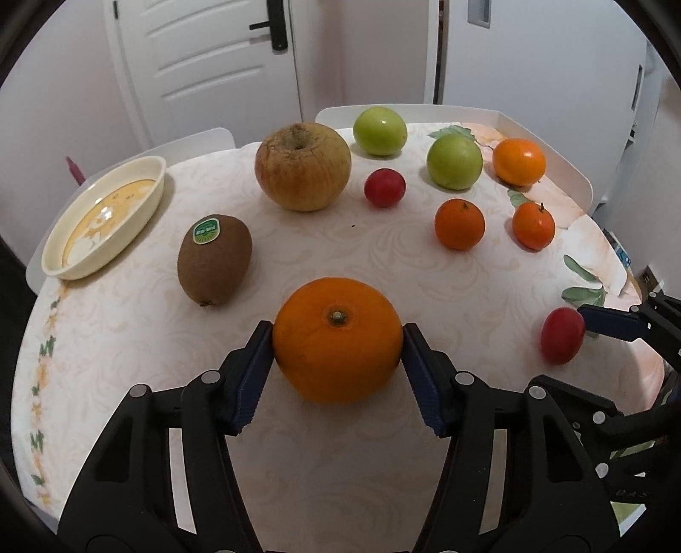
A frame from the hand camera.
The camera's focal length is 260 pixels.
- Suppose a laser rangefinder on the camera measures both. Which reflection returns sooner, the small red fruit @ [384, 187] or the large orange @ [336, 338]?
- the large orange
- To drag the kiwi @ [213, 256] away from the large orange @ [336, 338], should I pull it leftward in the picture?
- yes
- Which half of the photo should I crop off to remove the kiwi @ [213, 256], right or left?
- left
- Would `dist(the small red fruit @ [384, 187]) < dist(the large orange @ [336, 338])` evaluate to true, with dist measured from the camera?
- no
